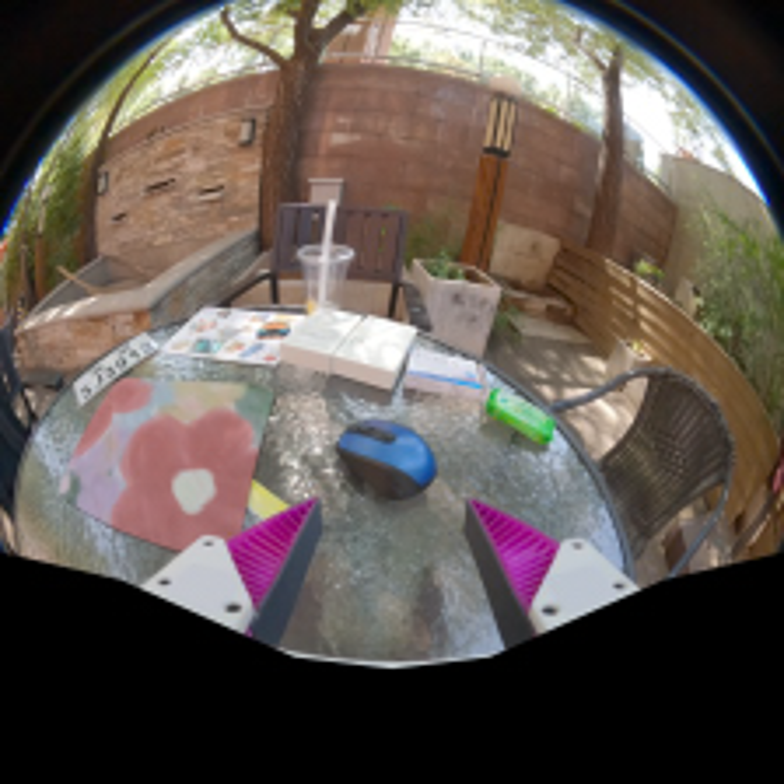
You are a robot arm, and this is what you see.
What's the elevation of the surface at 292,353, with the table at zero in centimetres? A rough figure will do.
2 centimeters
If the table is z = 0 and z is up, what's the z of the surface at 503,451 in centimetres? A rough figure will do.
0 centimeters
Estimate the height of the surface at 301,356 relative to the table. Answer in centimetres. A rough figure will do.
2 centimeters
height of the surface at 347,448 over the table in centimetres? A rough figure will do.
2 centimeters
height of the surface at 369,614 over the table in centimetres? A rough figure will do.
0 centimeters
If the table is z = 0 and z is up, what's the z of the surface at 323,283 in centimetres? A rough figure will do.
7 centimeters
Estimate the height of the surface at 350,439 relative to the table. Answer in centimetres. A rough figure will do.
2 centimeters
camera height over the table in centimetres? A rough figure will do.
22 centimeters
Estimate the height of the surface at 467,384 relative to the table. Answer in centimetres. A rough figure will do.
2 centimeters
